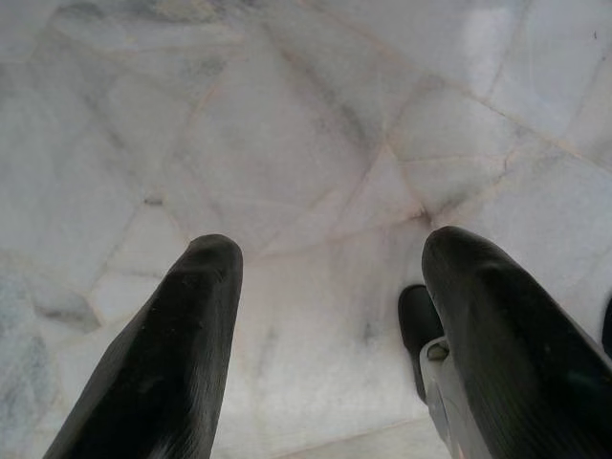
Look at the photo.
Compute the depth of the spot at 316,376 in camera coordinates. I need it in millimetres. 641 millimetres
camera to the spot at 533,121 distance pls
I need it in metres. 0.640 metres
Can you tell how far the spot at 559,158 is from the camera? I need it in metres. 0.633 metres
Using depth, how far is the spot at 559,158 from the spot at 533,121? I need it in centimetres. 7.4 centimetres
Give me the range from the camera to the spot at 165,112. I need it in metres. 0.672 metres
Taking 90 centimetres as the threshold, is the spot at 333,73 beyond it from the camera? no
